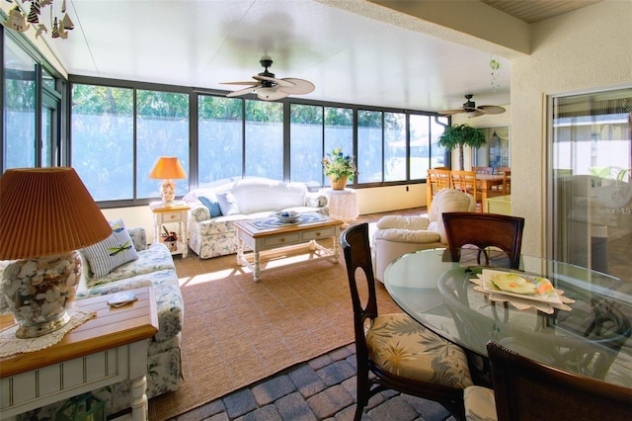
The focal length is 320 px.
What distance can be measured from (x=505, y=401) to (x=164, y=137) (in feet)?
18.2

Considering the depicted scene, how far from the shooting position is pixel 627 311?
57.2 inches

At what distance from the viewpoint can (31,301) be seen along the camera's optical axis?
117 centimetres

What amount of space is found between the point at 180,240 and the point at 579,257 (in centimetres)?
469

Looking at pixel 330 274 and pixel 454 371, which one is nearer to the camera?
pixel 454 371

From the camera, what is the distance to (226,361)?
2148 mm

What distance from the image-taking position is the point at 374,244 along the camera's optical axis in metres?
3.41

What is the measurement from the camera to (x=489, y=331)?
1.31 metres

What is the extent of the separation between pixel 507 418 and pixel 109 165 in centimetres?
557

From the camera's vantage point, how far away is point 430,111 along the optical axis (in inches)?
331

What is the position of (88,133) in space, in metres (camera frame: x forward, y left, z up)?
(4.69, 3.32, 1.12)

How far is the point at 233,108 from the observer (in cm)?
570

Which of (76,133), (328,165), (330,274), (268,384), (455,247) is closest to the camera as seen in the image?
(268,384)

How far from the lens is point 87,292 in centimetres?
198

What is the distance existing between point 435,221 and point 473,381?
88.0 inches

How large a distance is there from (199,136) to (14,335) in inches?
181

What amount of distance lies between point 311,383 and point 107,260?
1.87 meters

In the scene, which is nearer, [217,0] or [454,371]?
[454,371]

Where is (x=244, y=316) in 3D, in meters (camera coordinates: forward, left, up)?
(2.76, 0.61, -0.91)

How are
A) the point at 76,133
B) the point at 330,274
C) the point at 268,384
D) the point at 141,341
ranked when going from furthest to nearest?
1. the point at 76,133
2. the point at 330,274
3. the point at 268,384
4. the point at 141,341

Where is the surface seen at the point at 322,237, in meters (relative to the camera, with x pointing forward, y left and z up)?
(3.97, -0.08, -0.34)

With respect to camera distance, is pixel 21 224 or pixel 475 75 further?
pixel 475 75

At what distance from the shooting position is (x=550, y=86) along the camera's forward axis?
2641 mm
